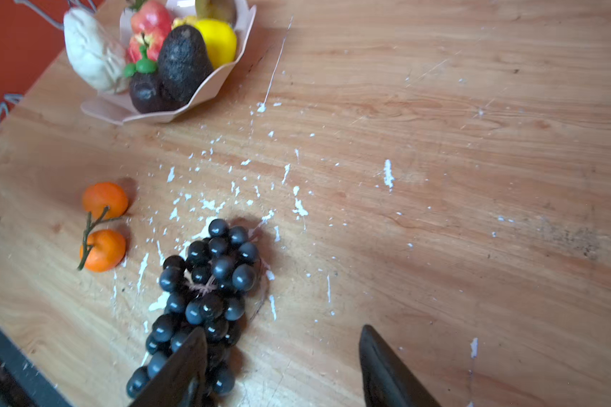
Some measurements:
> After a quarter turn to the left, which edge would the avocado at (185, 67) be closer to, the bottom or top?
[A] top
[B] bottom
B
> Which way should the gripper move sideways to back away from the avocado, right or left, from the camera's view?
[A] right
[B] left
A
